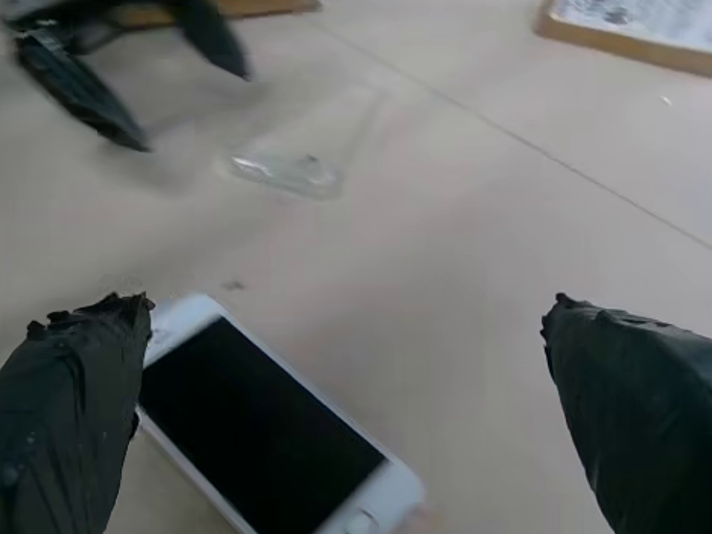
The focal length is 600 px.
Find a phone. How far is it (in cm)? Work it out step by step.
Location: (276, 443)
Edges: (206, 496), (306, 385)
Size in the image = √((306 − 206)² + (496 − 385)²) = 149 px
Real size ≈ 5.4 cm
Distance = focal length × real size / size in the image = 600 × 5.4 / 149 = 21.7 cm
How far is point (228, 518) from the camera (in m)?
0.191
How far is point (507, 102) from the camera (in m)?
0.384
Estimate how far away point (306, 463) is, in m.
0.204
